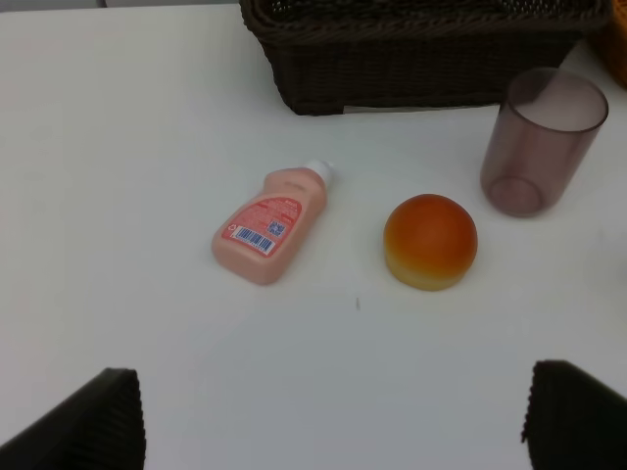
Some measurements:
estimated depth of point 606,268 ... 45 centimetres
estimated depth of point 104,416 ... 10 centimetres
depth excess of point 123,159 over point 561,456 ... 42 centimetres
depth reading for point 321,261 ... 45 centimetres
camera-to-point 103,302 distance ... 43 centimetres
